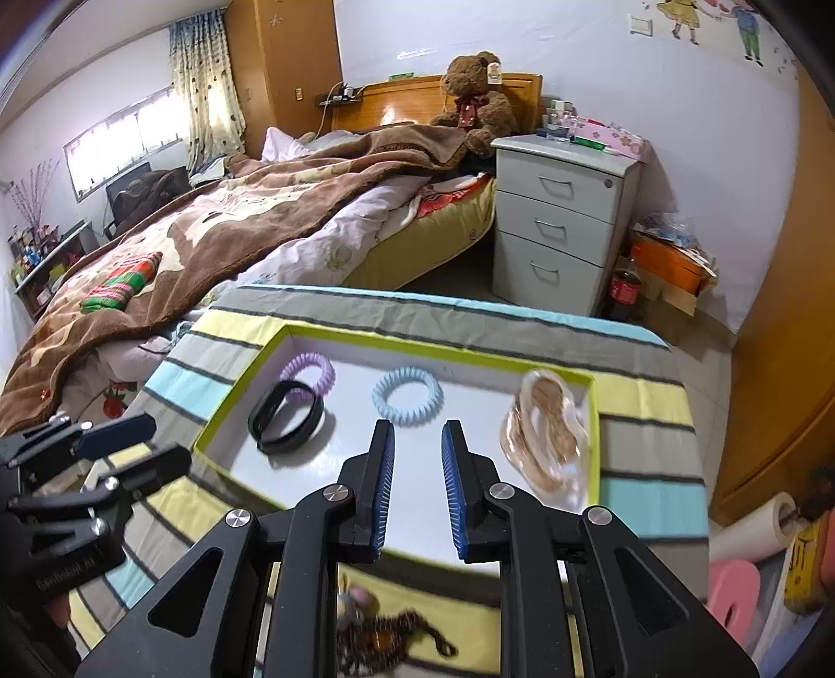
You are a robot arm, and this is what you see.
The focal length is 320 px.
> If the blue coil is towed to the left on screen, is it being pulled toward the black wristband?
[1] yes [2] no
1
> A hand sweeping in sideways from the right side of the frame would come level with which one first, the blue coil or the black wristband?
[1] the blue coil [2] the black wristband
1
